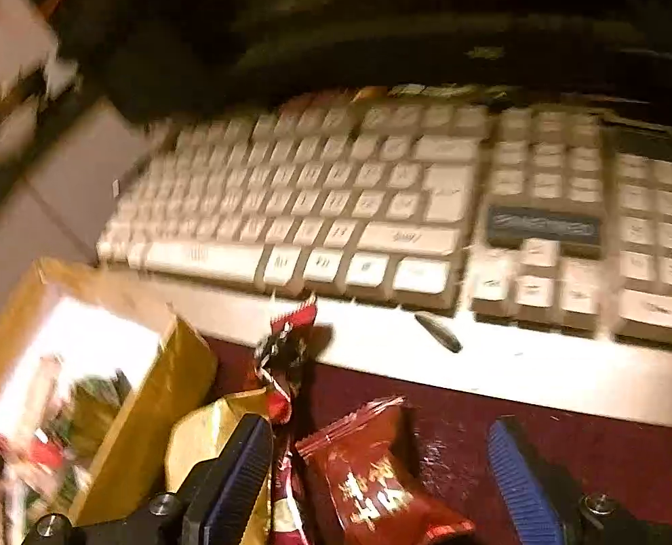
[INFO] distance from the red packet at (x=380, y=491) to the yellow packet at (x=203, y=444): 2.7in
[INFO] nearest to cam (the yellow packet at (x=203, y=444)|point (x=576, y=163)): the yellow packet at (x=203, y=444)
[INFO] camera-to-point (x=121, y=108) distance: 13.8in
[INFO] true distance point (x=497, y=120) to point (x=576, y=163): 2.0in
